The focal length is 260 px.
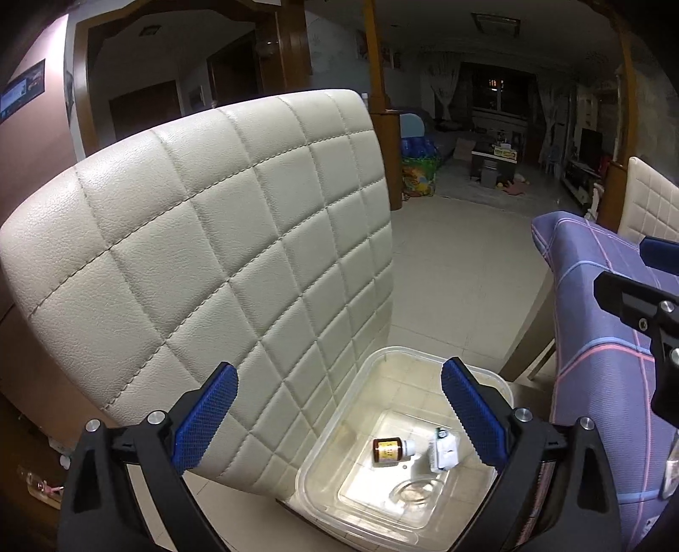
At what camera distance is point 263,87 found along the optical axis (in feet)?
5.98

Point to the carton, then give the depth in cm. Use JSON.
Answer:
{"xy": [444, 454], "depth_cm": 32.0}

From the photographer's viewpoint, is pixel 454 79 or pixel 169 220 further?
pixel 454 79

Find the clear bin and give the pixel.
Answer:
(335,429)

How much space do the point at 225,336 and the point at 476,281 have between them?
59.05 inches

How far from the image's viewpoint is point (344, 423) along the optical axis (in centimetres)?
32.2

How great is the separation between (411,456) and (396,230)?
1710 millimetres

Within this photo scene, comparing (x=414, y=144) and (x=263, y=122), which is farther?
(x=414, y=144)

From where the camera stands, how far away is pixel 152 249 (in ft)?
0.40

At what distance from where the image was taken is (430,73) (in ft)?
12.56

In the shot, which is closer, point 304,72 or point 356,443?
point 356,443

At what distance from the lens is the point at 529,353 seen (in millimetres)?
554

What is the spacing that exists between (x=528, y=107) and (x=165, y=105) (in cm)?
649.5

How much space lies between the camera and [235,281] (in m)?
0.18

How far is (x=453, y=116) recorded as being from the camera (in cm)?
432.7

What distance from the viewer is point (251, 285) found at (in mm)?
195

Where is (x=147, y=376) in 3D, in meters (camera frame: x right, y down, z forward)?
(-0.114, 0.052, 0.117)

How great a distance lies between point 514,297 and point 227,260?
4.985ft

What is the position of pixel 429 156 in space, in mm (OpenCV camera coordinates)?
(852, -1251, 2151)
